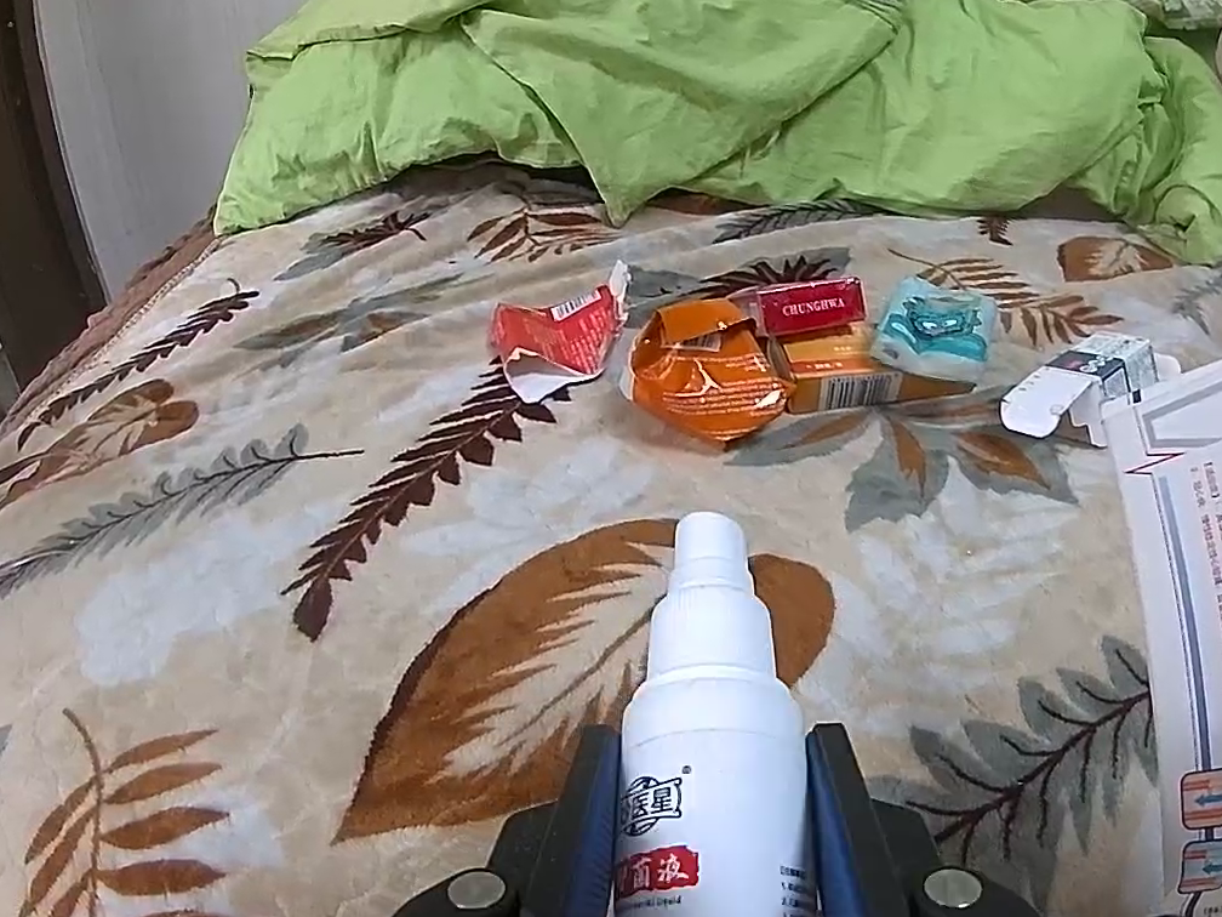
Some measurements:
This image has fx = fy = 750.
- From which side of the photo should a sideways-moving cover start so that the orange wrapper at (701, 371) stays visible longer than the teal packet at (936, 328), right or left?
= right
- Which way, leftward or rightward in the camera's view, must the teal packet at (936, 328) be slid to knock into the orange wrapper?
= leftward
